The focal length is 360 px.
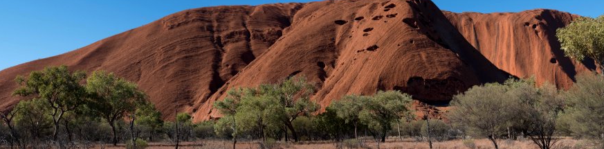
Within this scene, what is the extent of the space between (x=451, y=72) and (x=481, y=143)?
4190cm

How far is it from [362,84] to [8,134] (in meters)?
53.3

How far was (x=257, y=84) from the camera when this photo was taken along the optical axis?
78584 mm

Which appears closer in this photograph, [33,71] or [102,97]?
[33,71]

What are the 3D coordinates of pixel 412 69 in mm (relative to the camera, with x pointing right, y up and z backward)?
(20608, 904, -69571)

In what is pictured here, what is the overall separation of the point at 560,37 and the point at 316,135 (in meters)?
34.8

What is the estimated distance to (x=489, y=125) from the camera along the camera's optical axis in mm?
22747

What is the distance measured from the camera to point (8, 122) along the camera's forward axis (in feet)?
51.0

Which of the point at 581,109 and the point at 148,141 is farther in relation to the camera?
the point at 148,141

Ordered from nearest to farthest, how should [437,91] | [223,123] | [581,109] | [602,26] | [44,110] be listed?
1. [581,109]
2. [602,26]
3. [44,110]
4. [223,123]
5. [437,91]

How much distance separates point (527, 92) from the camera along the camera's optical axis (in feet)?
142

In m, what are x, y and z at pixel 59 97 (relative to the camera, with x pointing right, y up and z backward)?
(-22.05, -2.08, -30.92)

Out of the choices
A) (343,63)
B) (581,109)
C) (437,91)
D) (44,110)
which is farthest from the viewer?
(343,63)

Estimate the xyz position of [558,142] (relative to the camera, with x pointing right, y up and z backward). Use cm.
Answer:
(1986, -528, -2945)

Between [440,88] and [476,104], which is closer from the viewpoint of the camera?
[476,104]

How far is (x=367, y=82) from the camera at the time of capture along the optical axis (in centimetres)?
6829

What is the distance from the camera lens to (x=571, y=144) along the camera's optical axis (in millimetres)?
25608

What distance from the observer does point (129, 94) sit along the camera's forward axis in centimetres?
3707

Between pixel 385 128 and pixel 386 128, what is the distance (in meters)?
0.30

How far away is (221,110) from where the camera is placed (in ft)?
153

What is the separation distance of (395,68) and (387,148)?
4687cm

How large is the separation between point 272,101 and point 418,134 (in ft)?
101

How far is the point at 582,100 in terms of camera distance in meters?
20.3
